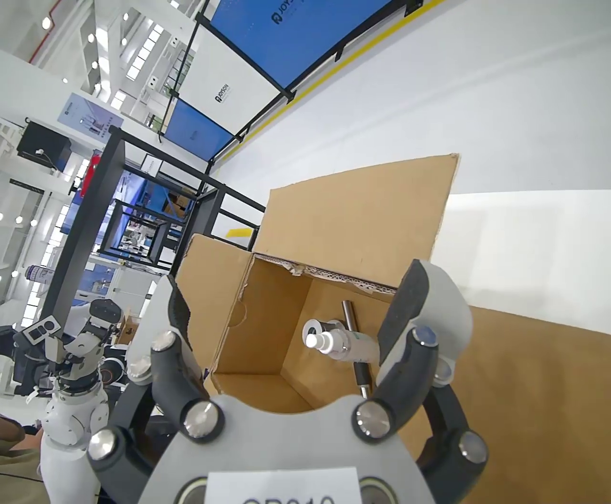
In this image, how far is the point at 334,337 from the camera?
0.894ft

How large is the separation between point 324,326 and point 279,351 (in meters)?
0.166

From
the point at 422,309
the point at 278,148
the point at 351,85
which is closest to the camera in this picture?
the point at 422,309

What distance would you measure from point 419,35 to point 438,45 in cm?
25.5

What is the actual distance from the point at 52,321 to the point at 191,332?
0.264 metres

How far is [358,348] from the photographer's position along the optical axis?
300 millimetres

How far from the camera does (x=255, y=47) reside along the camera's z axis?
2.152m

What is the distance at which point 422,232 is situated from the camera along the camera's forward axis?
181 mm

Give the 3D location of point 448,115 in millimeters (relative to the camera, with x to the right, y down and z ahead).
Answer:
(714, -662, 1047)

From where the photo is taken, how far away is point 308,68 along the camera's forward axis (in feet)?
7.416

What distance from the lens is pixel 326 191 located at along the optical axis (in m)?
0.290

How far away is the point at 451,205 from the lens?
33.1cm

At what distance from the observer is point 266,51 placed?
85.53 inches

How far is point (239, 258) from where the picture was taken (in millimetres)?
421

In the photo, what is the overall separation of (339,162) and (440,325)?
1.640 metres

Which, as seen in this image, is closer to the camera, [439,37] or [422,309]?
[422,309]

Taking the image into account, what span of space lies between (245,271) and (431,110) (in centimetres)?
130.7

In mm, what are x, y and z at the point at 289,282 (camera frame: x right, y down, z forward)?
(-22, 60, 464)

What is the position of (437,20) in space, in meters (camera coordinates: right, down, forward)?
(0.853, -1.441, 1.265)

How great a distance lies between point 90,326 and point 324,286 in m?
0.433

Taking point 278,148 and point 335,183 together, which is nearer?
point 335,183

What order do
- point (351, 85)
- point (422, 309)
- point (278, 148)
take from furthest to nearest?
point (278, 148) > point (351, 85) > point (422, 309)
